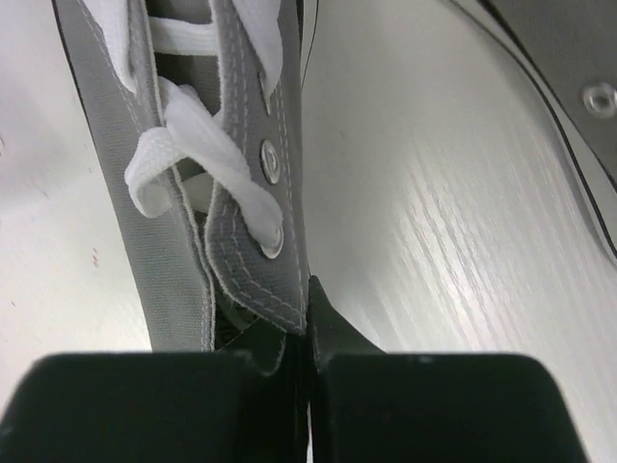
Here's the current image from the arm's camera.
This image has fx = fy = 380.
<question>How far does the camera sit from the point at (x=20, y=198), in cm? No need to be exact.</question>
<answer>18 centimetres.</answer>
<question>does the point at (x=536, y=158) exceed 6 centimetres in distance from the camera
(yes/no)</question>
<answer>Yes.</answer>
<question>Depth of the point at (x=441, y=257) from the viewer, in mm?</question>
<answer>152 millimetres.</answer>
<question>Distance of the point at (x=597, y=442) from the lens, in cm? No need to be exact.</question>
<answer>16 centimetres.</answer>
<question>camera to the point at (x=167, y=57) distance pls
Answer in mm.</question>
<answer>95 millimetres.</answer>
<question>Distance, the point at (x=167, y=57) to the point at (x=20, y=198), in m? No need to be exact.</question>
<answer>0.13 metres.</answer>
